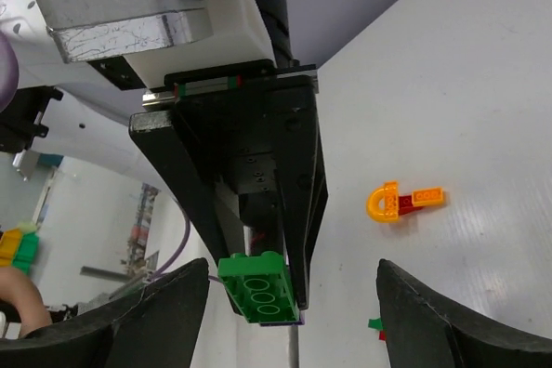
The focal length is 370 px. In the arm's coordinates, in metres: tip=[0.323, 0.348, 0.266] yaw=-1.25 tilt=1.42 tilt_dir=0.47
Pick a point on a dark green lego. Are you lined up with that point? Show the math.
Dark green lego: at (256, 281)
Where the gripper would land if lowered straight down: (513, 342)
Gap right in the image ≈ -0.044 m
Gap up in the image ≈ 0.007 m
Image right, in the arm's axes = (cos(yaw), sin(yaw)) = (cos(-1.25), sin(-1.25)) = (0.315, -0.949)
Image up, in the arm's axes = (-sin(yaw), cos(yaw)) = (0.949, 0.315)
Move = gap right * image right + gap up * image up = -0.044 * (0.315, -0.949) + 0.007 * (0.949, 0.315) = (-0.007, 0.044) m
Goal = tip + move = (0.323, 0.348) + (-0.007, 0.044) = (0.316, 0.392) m
Distance to move = sqrt((-0.007)^2 + 0.044^2) = 0.045 m
Lined up (within 0.02 m)? 0.045 >= 0.02, so no
